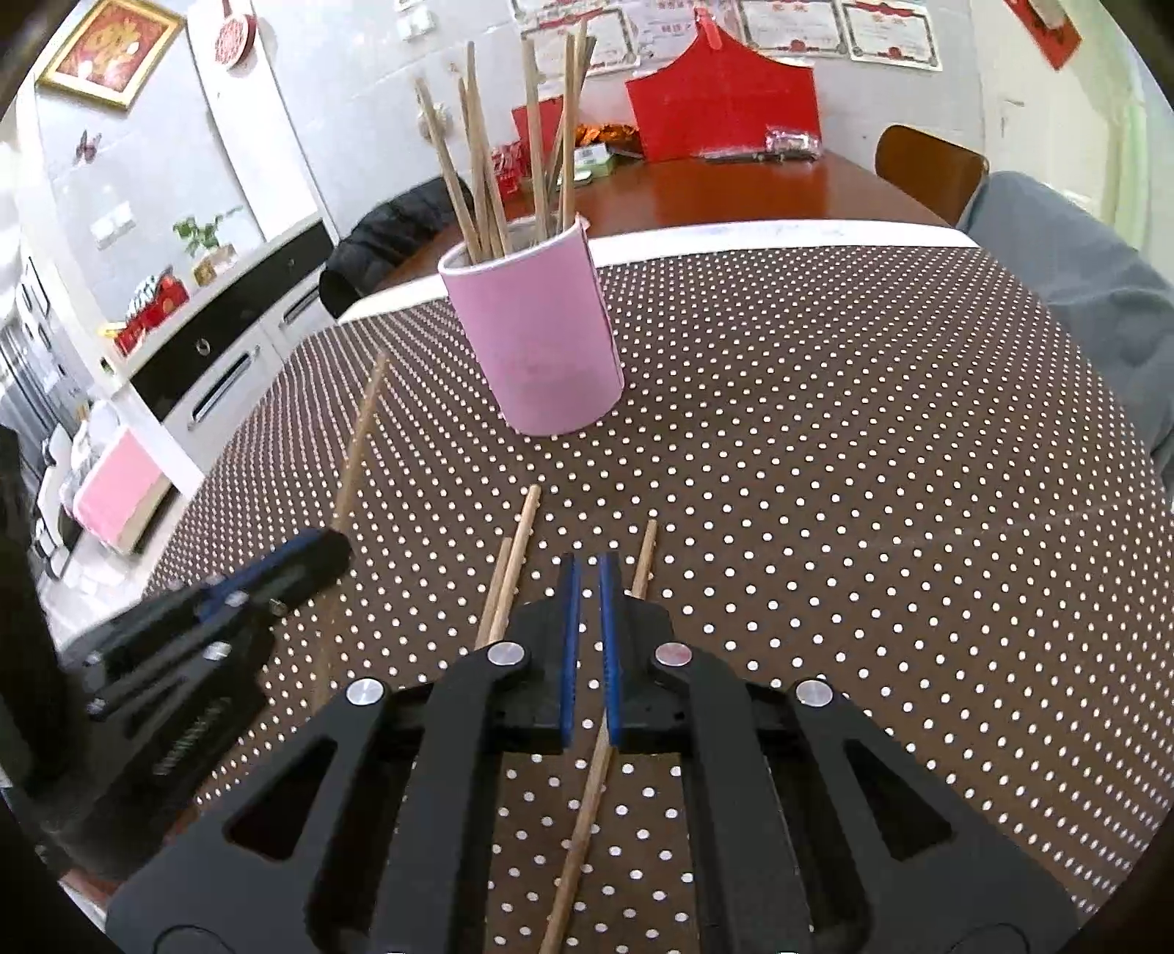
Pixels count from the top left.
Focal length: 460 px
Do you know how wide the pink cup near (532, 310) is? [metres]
~0.075 m

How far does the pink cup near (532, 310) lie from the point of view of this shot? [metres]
~0.212 m

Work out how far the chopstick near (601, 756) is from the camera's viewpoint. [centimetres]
~13.6 cm

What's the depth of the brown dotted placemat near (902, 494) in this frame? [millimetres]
~176 mm

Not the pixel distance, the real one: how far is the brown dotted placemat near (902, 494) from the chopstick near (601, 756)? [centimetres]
~17.3 cm

